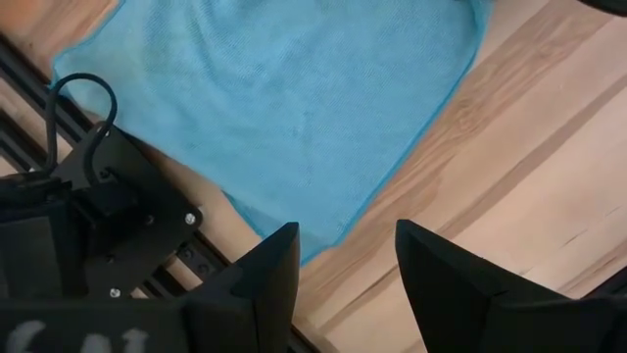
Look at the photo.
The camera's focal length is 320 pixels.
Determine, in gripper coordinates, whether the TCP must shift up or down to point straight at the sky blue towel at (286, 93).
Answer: up
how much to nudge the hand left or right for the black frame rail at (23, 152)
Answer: 28.1 centimetres to the left
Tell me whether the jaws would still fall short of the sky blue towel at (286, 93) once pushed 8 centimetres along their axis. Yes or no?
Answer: yes
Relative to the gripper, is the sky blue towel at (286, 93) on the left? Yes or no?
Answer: yes
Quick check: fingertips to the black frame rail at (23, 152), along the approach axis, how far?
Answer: ~18.3 centimetres
